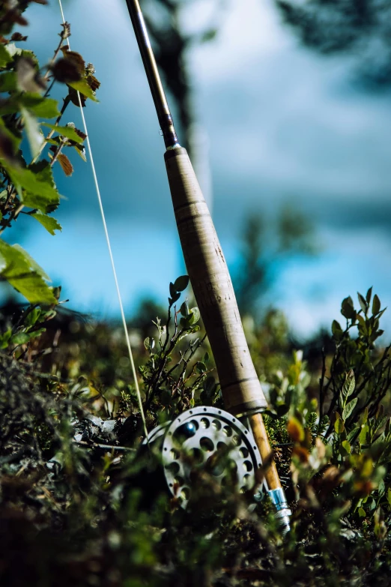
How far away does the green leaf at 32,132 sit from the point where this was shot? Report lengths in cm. 47.1 cm or so.
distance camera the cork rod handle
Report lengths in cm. Roughly 57.9 cm.
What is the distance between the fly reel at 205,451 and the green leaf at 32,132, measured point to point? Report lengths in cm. Around 22.2 cm, point to point.
